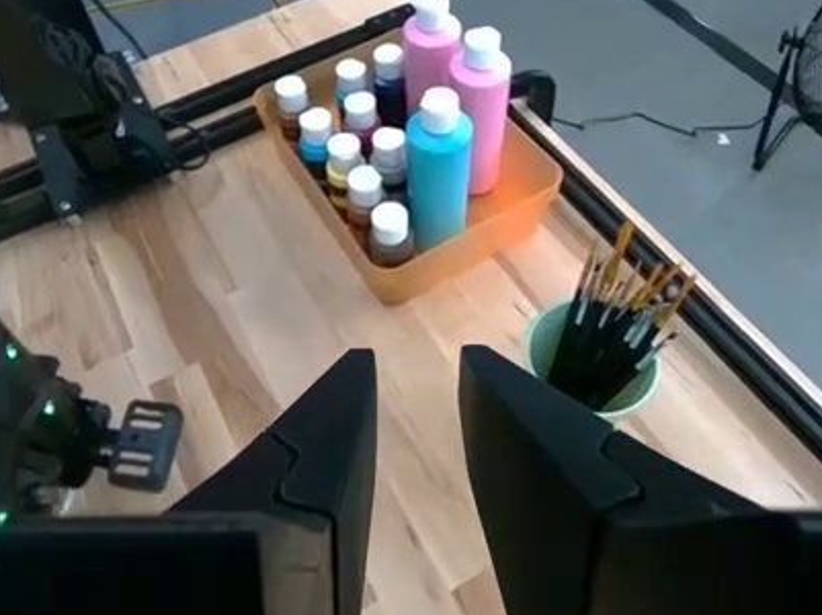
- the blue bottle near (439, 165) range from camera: 49.6 centimeters
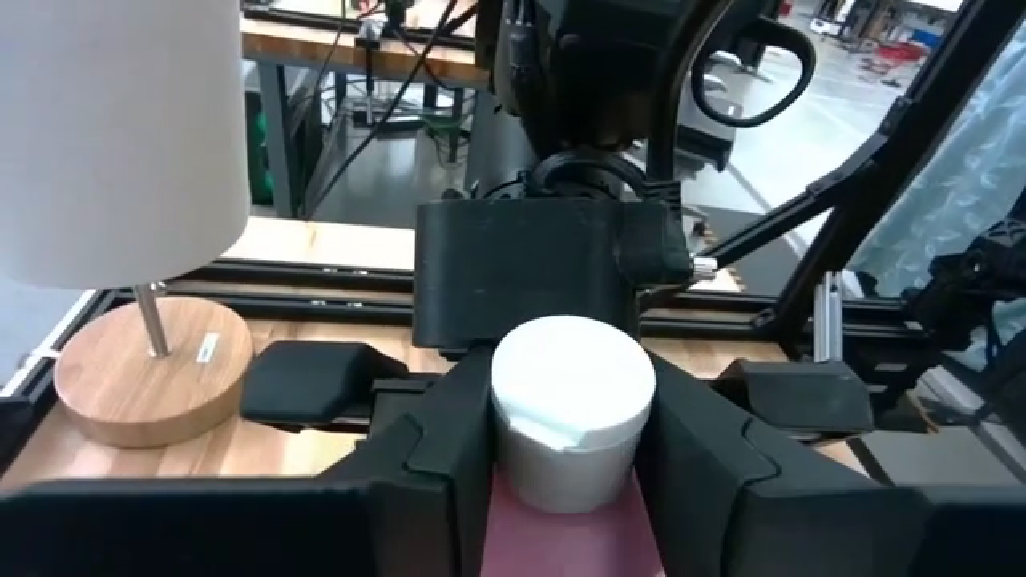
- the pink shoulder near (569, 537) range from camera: 9.0 centimeters
